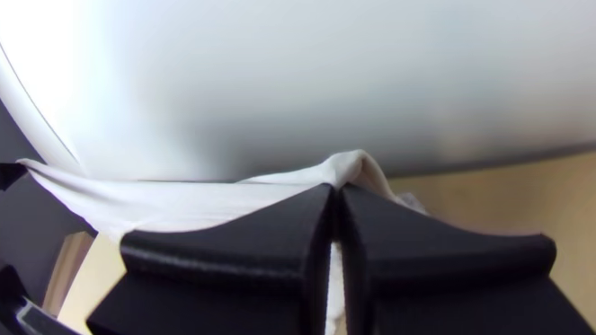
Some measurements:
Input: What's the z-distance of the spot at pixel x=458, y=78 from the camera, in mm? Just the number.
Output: 365
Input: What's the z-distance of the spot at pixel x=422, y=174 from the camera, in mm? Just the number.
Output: 527
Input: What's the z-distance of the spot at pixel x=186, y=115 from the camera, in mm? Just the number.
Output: 562
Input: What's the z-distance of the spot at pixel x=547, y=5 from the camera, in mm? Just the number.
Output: 242
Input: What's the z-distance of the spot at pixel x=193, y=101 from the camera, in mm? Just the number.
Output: 529
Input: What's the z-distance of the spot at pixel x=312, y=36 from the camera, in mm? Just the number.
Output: 376
